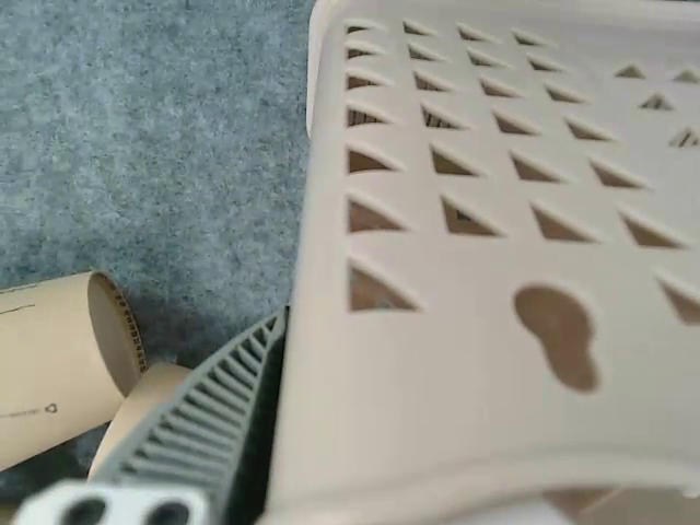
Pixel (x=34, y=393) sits 15 centimeters from the camera.
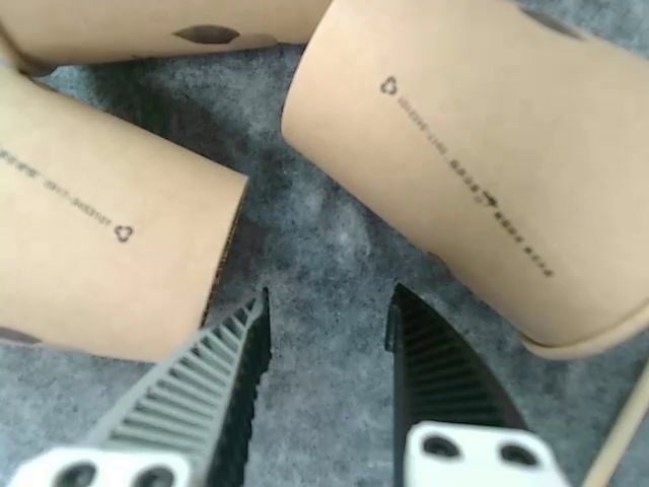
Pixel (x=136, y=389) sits 9 centimeters from the camera.
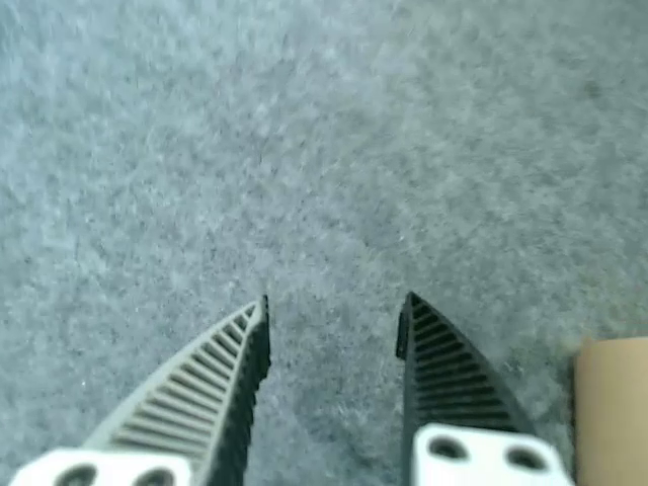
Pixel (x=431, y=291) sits 19 centimeters from the camera.
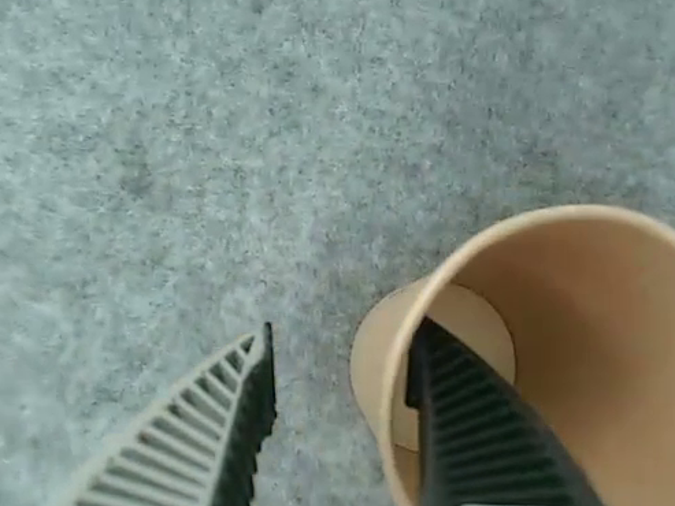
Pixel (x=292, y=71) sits 19 centimeters from the camera.
